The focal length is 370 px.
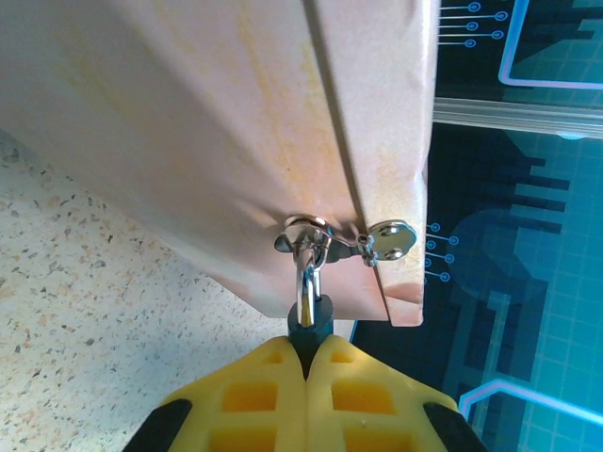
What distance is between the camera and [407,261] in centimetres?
11.0

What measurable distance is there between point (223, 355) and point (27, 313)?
0.157 m

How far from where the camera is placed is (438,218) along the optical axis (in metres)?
0.733

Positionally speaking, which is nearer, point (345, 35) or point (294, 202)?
point (345, 35)

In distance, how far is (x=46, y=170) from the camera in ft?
0.436

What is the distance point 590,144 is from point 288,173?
0.819 meters

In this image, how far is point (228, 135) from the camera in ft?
0.252

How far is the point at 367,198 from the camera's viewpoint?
83 millimetres

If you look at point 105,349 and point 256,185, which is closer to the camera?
point 256,185

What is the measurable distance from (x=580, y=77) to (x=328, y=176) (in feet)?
2.429

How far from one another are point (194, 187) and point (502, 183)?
0.746m

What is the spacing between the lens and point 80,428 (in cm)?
17.0

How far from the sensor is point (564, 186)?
2.207 feet

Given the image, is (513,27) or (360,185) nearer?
(360,185)

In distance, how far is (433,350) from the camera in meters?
0.666

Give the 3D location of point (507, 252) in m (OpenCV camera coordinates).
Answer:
(0.381, 0.051, 0.673)

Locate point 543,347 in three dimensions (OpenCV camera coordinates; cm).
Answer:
(40.8, 20.5, 61.3)

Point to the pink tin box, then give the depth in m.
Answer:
[236,122], 0.073 m
